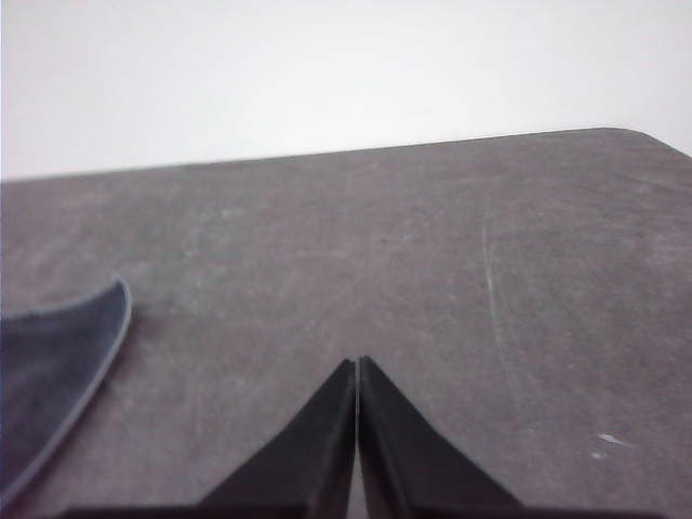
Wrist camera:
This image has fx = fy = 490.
<question>What is the depth value of the surface at (196, 193)?</question>
<answer>~0.614 metres</answer>
<question>What's the depth to the clothes located at (49, 362)?</question>
<answer>~0.346 metres</answer>
<question>At what distance from the camera does the surface at (660, 156) appear?</question>
<answer>~0.596 metres</answer>
<question>The surface at (275, 331) to the clothes located at (49, 362), how far?</question>
<answer>~0.159 metres</answer>
<question>Estimate the camera's range to the surface at (595, 17).</question>
<answer>~0.632 metres</answer>
